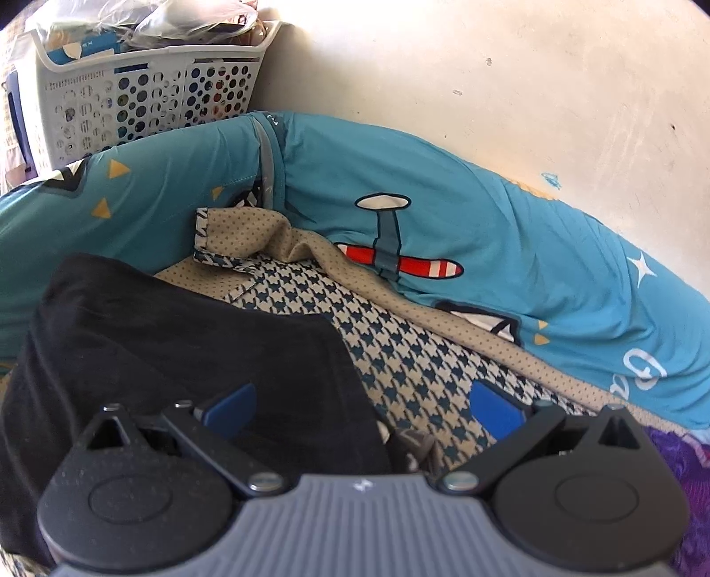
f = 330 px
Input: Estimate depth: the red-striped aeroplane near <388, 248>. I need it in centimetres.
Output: 40.0 centimetres.
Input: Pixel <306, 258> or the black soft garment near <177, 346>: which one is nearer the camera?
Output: The black soft garment near <177, 346>.
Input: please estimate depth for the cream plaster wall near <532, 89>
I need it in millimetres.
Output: 311 millimetres.
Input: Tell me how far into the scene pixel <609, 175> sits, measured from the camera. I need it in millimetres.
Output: 314 millimetres.
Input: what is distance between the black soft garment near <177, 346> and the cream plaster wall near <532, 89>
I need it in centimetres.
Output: 46.3 centimetres.
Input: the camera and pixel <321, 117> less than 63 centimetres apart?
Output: Yes.
